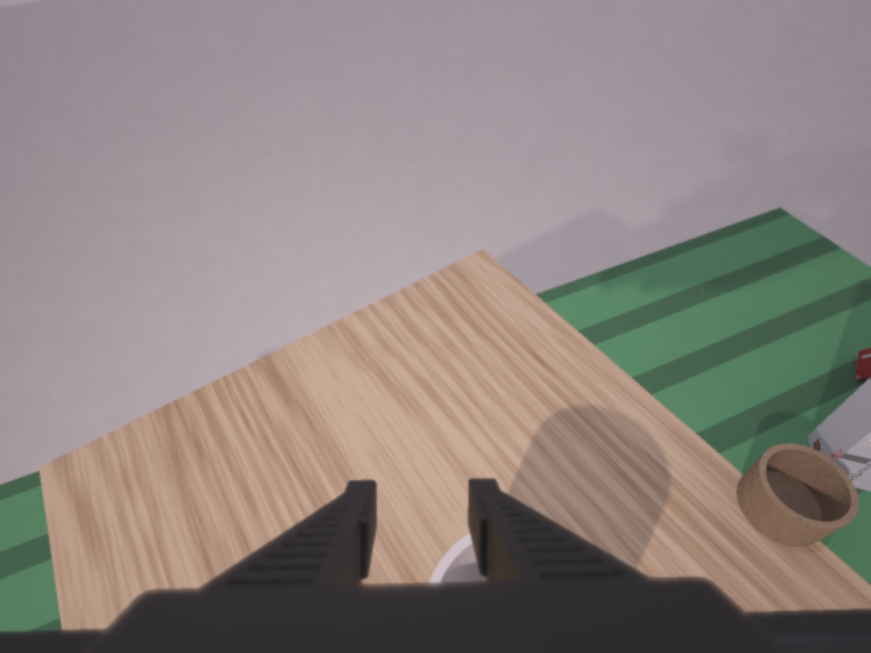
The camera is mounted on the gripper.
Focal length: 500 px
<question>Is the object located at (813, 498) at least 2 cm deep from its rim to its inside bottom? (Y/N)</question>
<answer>Y</answer>
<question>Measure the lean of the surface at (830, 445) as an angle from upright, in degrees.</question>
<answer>0°</answer>
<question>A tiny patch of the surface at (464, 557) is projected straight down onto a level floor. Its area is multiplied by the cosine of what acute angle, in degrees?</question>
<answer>87°</answer>
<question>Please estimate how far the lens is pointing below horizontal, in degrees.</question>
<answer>49°</answer>
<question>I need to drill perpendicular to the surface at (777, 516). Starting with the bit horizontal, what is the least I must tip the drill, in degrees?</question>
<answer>1°</answer>
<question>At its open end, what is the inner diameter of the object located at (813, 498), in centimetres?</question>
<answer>5 cm</answer>
